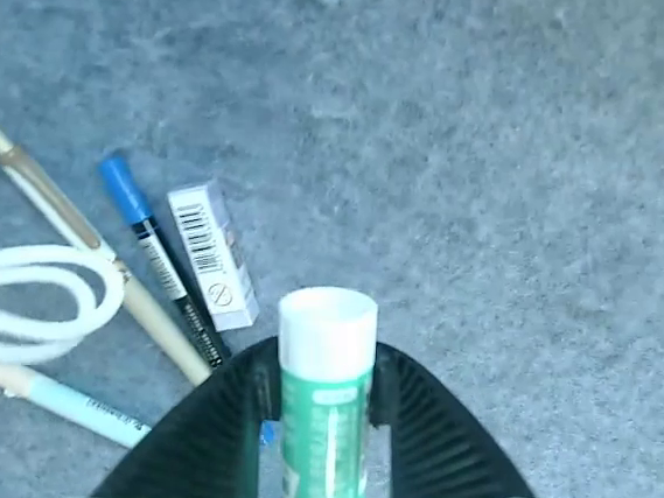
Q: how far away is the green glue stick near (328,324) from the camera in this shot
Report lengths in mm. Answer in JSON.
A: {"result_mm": 107}
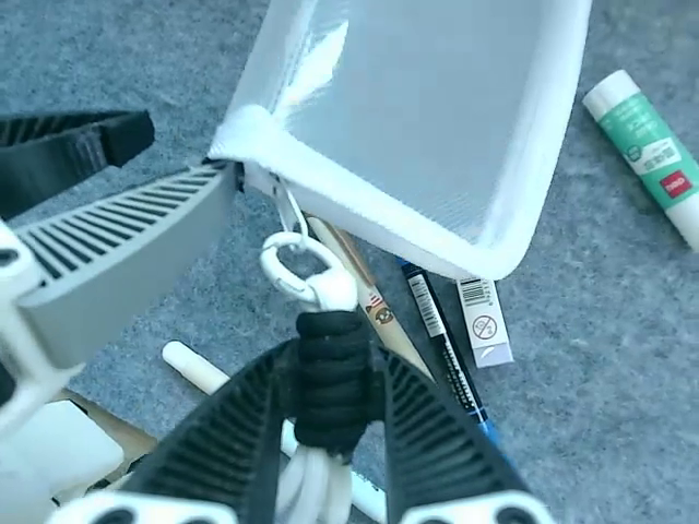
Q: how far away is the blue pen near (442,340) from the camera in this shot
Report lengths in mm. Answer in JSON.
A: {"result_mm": 219}
